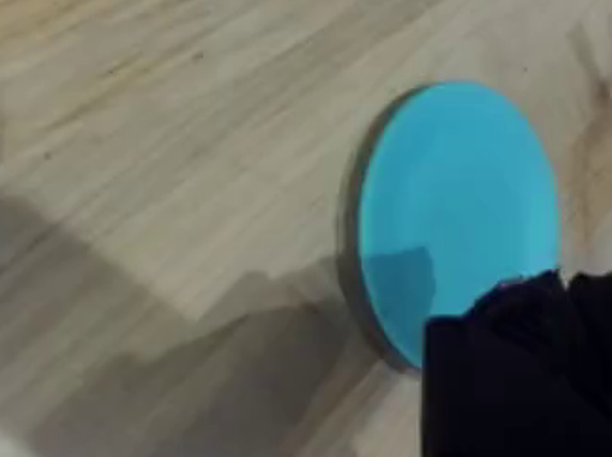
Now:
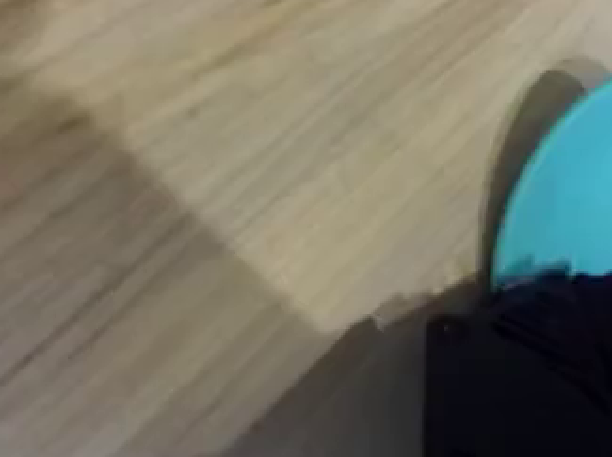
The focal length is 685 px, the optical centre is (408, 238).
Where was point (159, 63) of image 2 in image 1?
[17, 123]
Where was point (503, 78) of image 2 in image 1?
[349, 109]
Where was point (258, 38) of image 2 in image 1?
[100, 99]
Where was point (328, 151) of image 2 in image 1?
[175, 176]
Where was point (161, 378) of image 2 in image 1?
[39, 347]
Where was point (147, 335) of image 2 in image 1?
[24, 315]
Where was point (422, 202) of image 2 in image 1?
[275, 212]
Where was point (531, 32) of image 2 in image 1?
[375, 71]
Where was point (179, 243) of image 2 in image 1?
[46, 248]
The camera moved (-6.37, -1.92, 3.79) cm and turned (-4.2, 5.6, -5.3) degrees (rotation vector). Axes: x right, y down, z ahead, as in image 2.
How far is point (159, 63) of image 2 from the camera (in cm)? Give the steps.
In image 1: (17, 123)
Lens distortion: small
With the camera's turn undone = (17, 123) rotated by (4.2, -5.6, 5.3) degrees = (-69, 19)
Parallax in x = -69 - 159 = -228 px
Pixels from centre = -69 - 408 = -477 px
Depth = (focal length * move right - pixels from centre * move ahead) / parallax = (685 * (-6.37) - (-477) * 3.79) / (-228) = (-4363.45 - (-1807.83)) / (-228) = -2555.62 / (-228) = 11.2 cm
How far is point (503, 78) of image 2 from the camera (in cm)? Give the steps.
In image 1: (349, 109)
Lens distortion: small
With the camera's turn undone = (349, 109) rotated by (4.2, -5.6, 5.3) degrees = (294, 46)
Parallax in x = 294 - 503 = -209 px
Pixels from centre = 294 - 408 = -114 px
Depth = (focal length * move right - pixels from centre * move ahead) / parallax = (685 * (-6.37) - (-114) * 3.79) / (-209) = (-4363.45 - (-432.06)) / (-209) = -3931.39 / (-209) = 18.8 cm
